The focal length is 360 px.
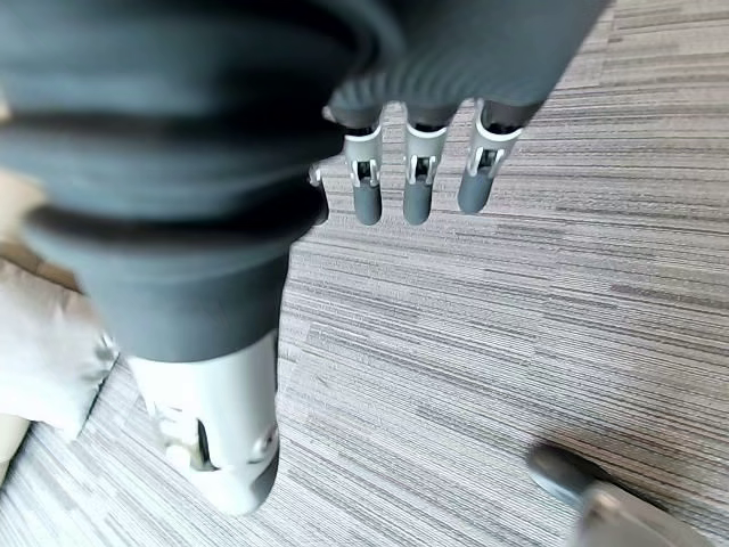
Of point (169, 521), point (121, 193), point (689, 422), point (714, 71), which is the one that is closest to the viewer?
point (121, 193)

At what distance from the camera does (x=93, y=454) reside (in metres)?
0.943

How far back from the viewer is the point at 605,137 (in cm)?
63.3

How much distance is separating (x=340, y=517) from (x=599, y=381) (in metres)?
0.478

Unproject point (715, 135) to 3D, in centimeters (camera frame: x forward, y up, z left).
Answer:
(55.9, 24.8, -57.9)

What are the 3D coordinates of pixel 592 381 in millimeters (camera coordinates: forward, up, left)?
(538, -132, -363)

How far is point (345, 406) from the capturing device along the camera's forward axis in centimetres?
69.6

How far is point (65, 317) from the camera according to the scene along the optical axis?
966 millimetres

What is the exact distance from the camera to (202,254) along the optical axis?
4.7cm

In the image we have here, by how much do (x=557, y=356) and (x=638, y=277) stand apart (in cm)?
16.8

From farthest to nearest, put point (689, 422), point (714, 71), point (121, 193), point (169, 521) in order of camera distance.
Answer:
point (169, 521) > point (714, 71) > point (689, 422) > point (121, 193)

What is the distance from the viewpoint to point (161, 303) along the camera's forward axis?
1.94 inches

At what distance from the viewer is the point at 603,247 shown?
1.921 feet

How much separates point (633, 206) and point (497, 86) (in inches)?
25.66

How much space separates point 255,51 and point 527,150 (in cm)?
77.5

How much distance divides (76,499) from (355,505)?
775 millimetres

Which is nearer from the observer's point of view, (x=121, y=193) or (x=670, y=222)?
(x=121, y=193)

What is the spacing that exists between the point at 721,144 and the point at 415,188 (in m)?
0.686

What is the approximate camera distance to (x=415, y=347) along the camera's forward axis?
2.207ft

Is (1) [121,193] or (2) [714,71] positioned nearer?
(1) [121,193]

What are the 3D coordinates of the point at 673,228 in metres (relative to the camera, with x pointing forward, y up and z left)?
(0.551, 0.098, -0.497)

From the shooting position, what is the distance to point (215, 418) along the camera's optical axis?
0.066 meters
